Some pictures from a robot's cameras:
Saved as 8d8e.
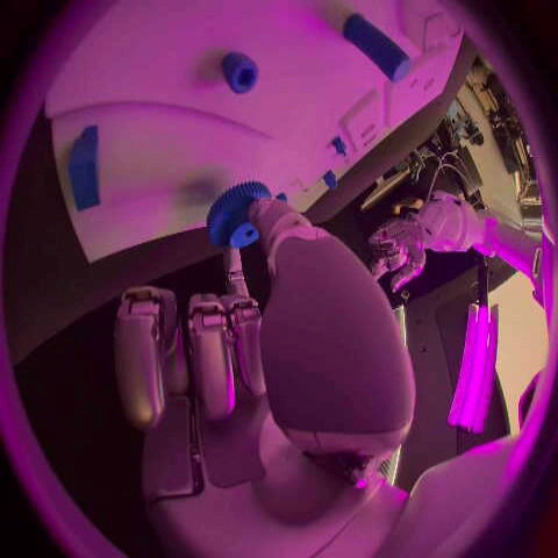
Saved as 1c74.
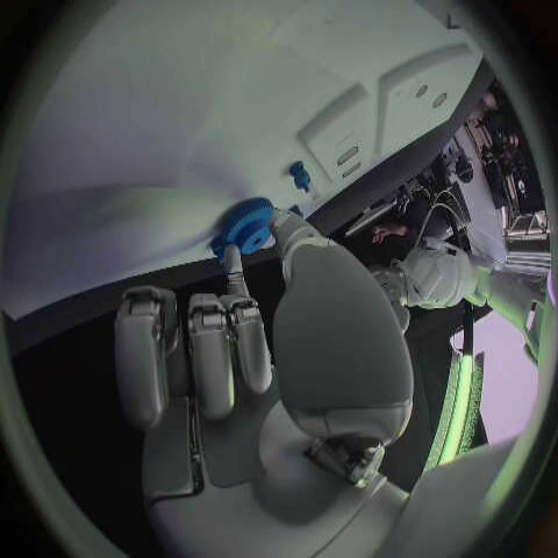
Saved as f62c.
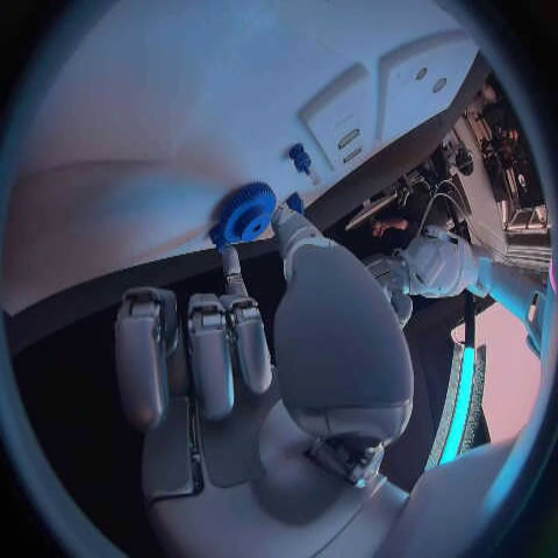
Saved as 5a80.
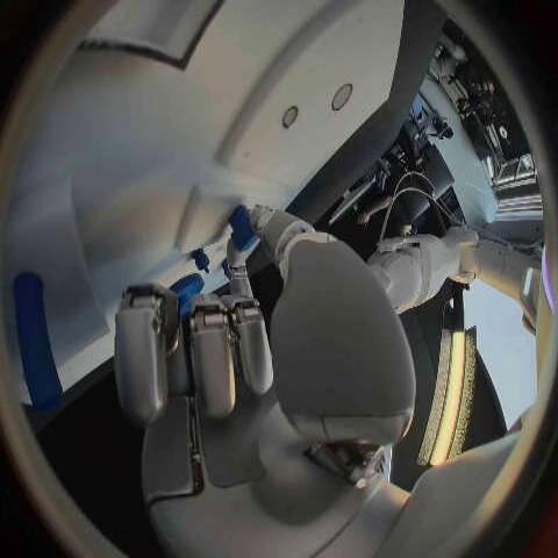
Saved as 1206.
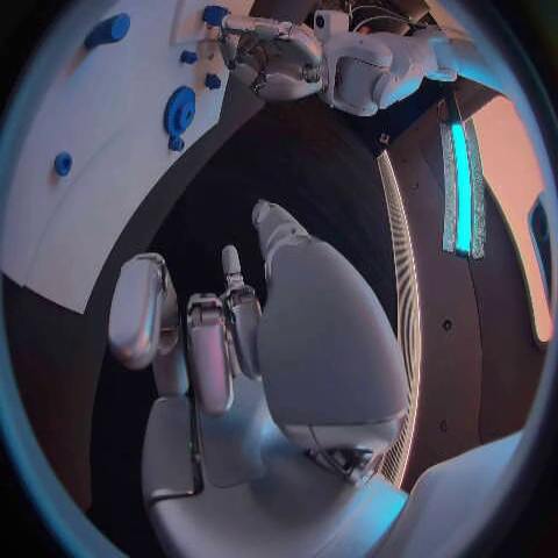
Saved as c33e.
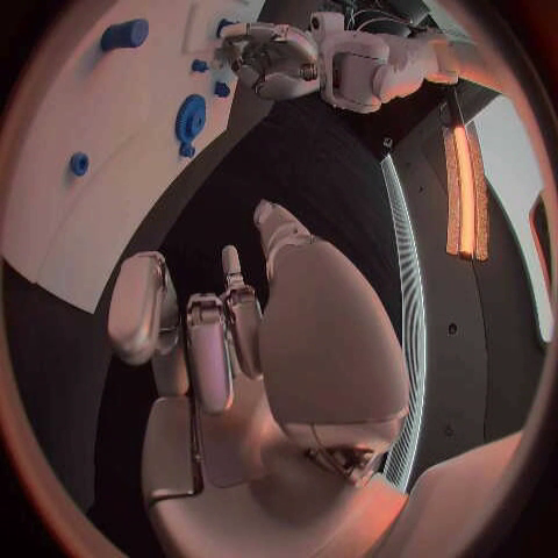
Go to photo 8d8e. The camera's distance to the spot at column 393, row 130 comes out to 19.1 cm.
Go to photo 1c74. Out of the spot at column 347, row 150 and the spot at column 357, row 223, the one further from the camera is the spot at column 357, row 223.
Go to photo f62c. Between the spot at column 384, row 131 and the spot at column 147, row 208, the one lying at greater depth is the spot at column 384, row 131.
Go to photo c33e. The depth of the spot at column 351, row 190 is 121.3 cm.
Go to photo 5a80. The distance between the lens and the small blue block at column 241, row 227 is 12.3 cm.
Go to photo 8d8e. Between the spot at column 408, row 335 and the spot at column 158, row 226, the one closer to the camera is the spot at column 158, row 226.
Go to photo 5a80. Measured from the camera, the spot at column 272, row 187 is 14.0 cm away.
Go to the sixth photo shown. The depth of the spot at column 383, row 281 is 107.7 cm.
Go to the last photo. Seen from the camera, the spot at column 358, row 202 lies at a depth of 120.6 cm.
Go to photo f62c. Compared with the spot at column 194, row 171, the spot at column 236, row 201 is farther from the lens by 4.4 cm.
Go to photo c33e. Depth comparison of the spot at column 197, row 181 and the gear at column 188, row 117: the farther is the spot at column 197, row 181.
